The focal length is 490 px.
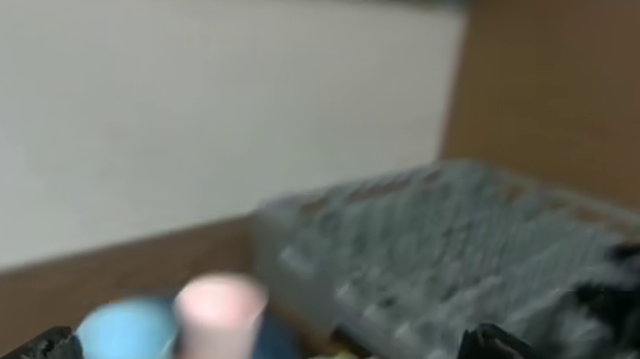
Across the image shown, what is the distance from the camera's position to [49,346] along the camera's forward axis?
0.259 feet

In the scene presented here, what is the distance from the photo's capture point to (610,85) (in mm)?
925

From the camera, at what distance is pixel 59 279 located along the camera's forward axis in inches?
23.02

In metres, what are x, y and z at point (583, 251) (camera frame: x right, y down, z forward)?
(0.387, 0.106, 0.764)

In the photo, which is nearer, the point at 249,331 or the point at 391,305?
the point at 249,331

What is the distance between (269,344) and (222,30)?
44.1 cm

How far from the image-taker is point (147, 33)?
0.613 m

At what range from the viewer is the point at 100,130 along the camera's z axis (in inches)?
23.85

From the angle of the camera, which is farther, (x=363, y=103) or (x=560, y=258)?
(x=363, y=103)

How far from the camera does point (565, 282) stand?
0.686m

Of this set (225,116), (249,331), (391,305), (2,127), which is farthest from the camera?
(225,116)

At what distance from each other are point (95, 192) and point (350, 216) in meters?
0.360

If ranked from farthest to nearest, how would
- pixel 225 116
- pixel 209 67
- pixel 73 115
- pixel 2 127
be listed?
pixel 225 116 → pixel 209 67 → pixel 73 115 → pixel 2 127

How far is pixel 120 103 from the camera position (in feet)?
2.013

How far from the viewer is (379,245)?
28.26 inches

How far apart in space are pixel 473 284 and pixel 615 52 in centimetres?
55.8

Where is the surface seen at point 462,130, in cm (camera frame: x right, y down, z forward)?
(31.8, -11.1, 114.3)

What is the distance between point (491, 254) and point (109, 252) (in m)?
0.543

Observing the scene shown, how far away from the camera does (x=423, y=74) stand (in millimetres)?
1046

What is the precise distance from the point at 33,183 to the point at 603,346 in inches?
23.44

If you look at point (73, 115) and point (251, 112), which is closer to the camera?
point (73, 115)

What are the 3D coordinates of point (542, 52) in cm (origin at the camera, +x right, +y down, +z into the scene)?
(43.2, -24.9, 100.1)

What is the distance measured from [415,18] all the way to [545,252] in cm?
49.8
